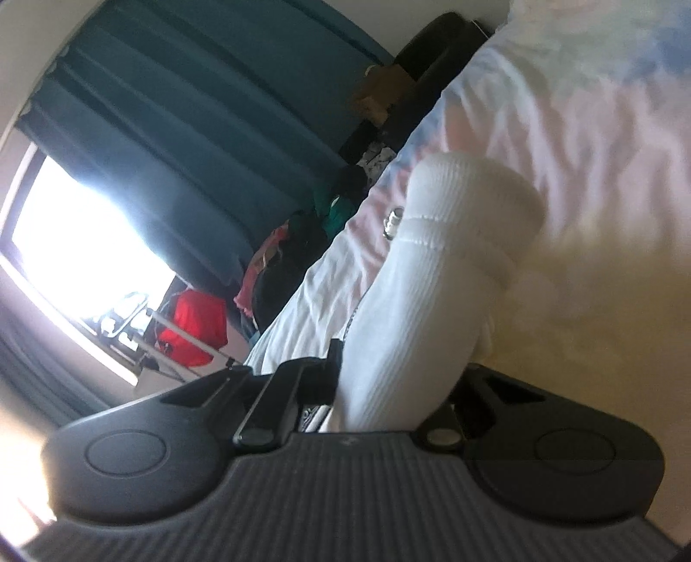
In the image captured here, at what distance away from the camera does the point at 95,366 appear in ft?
4.648

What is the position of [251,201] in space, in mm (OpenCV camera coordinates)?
(-474, -329, 1452)

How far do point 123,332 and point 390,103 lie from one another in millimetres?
1433

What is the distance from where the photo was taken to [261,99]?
1.365 metres

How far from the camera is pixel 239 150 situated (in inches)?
54.85

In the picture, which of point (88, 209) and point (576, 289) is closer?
point (576, 289)

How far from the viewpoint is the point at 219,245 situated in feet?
4.650

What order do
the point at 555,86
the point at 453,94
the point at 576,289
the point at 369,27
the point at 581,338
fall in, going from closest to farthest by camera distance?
the point at 581,338 < the point at 576,289 < the point at 555,86 < the point at 453,94 < the point at 369,27

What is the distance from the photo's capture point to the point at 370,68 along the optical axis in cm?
150.3

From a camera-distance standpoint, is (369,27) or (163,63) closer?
(163,63)

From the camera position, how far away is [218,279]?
143.5cm

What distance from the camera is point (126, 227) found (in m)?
1.294

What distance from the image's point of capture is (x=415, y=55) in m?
1.232

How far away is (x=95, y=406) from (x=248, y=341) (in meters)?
1.194

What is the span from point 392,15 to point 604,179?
158.2cm

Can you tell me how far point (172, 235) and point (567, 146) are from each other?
1.543m

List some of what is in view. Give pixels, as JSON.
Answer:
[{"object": "white ribbed sock", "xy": [415, 281]}]

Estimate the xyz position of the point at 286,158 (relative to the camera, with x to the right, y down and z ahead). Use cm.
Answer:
(-31.2, -53.8, 146.3)
